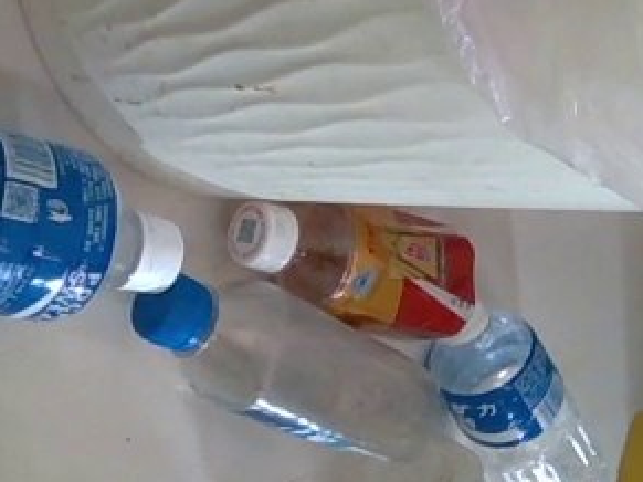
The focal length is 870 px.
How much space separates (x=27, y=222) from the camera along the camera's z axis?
274 mm

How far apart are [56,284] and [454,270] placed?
0.721ft

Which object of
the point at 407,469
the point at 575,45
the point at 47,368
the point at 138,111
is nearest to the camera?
the point at 575,45

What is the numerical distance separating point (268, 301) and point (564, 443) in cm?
22.8

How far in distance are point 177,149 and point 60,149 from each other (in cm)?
5.2

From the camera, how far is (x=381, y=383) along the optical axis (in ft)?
1.31

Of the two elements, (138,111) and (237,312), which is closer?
(138,111)

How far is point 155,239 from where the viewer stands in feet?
1.08

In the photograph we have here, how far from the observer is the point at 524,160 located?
0.23 meters

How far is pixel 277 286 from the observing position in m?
0.40

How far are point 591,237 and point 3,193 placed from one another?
49.9 centimetres

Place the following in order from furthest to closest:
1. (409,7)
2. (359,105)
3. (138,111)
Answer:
(138,111), (359,105), (409,7)

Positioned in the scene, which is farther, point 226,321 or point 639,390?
point 639,390

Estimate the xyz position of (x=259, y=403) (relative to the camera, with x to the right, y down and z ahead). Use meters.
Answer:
(-0.026, 0.065, 0.362)

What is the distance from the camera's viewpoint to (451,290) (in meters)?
0.44

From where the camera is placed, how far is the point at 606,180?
0.647 ft

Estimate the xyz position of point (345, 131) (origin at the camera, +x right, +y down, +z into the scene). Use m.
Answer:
(0.007, -0.033, 0.263)

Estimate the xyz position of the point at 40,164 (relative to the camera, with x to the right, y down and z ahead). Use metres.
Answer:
(-0.094, -0.025, 0.283)

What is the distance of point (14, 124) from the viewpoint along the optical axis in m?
0.34

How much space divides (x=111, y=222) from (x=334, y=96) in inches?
3.82

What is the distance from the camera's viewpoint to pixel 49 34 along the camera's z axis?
33.0 cm

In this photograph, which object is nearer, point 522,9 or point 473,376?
point 522,9

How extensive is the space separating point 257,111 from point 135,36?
53 mm
